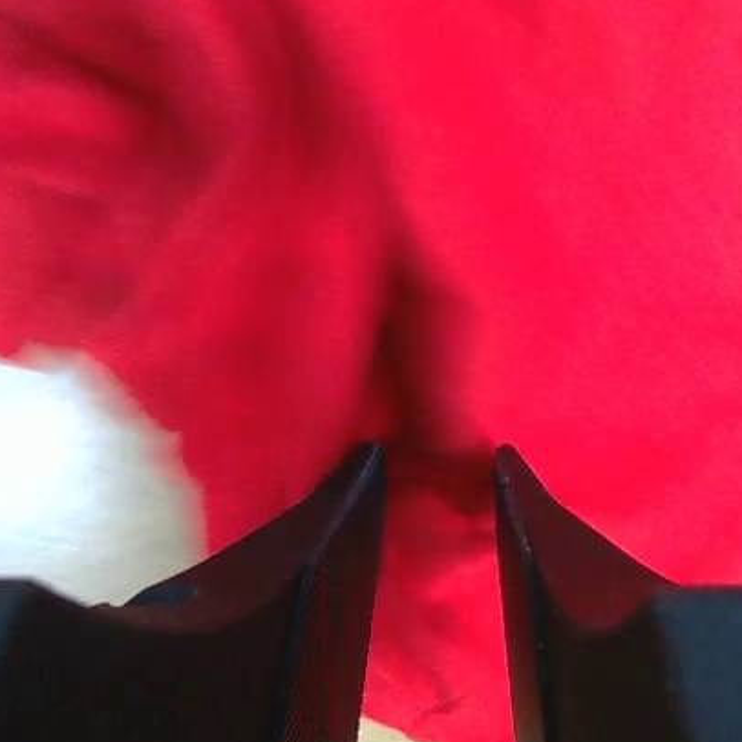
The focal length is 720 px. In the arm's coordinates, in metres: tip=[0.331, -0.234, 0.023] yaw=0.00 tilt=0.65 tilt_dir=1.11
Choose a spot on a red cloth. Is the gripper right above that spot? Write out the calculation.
Red cloth: at (657, 205)
Where the gripper would land: (430, 453)
Offset right in the image ≈ 0.051 m
Offset up in the image ≈ 0.050 m
Image right, in the arm's axes = (cos(yaw), sin(yaw)) = (cos(0.00), sin(0.00)) = (1.000, 0.000)
Image up, in the arm's axes = (-sin(yaw), cos(yaw)) = (0.000, 1.000)
Move = offset right × image right + offset up × image up = 0.051 × (1.000, 0.000) + 0.050 × (0.000, 1.000) = (0.051, 0.050) m
Target = tip + move = (0.331, -0.234) + (0.051, 0.050) = (0.382, -0.184) m
Distance to move = √(0.051² + 0.050²) = 0.071 m
Lined up (within 0.02 m)? 0.071 ≥ 0.02, so no
